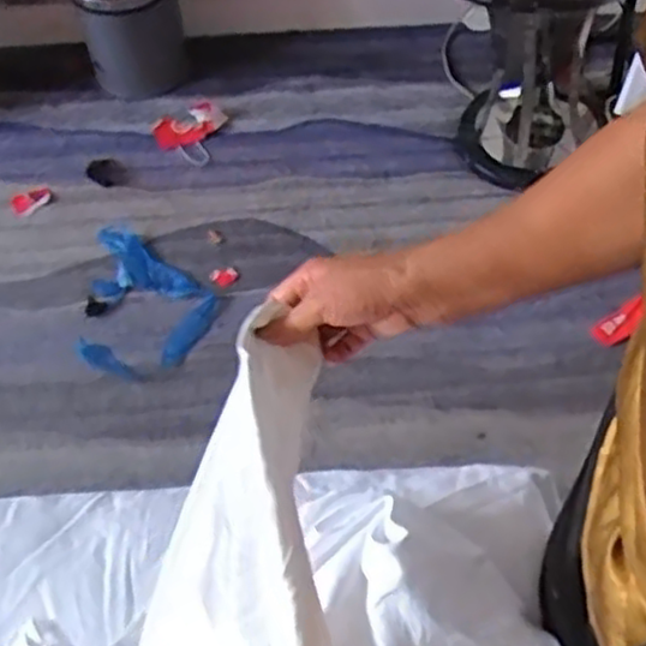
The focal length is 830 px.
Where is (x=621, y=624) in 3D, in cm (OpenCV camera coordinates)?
(14.2, 14.3, 38.7)

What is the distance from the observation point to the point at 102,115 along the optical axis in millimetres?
1945

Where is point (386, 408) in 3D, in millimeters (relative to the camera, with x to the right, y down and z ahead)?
(113, 152, 1464)

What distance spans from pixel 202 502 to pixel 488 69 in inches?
63.98

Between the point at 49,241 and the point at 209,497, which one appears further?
the point at 49,241

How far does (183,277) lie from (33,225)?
1.278 ft

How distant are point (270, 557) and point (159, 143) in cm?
153.3

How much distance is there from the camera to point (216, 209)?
1768 millimetres

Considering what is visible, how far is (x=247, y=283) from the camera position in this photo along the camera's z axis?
5.276 feet

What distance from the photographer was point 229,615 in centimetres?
50.0

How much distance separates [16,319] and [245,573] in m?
1.236

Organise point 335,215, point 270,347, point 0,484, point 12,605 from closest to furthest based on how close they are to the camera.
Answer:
1. point 270,347
2. point 12,605
3. point 0,484
4. point 335,215

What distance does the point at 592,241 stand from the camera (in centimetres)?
49.7

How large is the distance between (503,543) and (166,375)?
0.855 metres

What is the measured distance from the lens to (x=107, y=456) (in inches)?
54.55

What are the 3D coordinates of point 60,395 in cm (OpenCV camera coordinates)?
(-46.7, 12.9, 152.2)

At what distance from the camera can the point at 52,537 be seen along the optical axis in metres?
0.813

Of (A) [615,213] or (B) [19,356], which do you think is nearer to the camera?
(A) [615,213]

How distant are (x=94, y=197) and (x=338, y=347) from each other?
1.279 m

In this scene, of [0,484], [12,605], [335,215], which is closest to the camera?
[12,605]

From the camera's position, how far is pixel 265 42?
2.057 metres

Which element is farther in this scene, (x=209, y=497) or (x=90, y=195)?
(x=90, y=195)

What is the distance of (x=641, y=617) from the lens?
370mm
